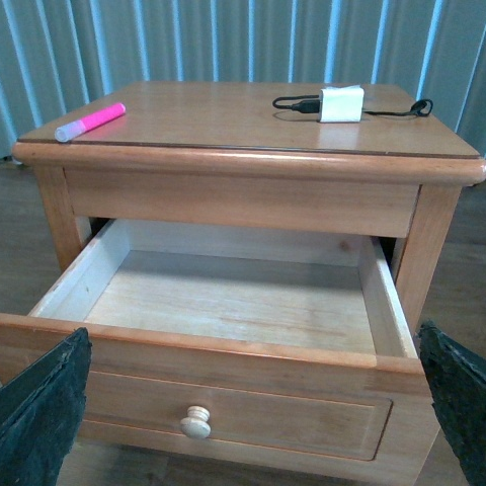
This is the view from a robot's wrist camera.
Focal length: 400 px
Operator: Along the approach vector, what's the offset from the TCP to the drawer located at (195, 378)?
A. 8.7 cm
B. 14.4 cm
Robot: B
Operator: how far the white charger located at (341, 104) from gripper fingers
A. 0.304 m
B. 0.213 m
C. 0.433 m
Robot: C
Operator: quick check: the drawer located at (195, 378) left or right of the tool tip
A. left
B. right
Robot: A
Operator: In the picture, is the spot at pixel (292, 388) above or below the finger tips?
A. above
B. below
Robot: B
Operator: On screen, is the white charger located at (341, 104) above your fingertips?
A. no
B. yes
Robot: B
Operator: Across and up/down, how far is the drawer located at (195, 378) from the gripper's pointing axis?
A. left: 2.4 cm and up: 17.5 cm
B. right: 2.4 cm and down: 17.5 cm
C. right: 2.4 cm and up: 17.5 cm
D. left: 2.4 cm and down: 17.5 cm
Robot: D
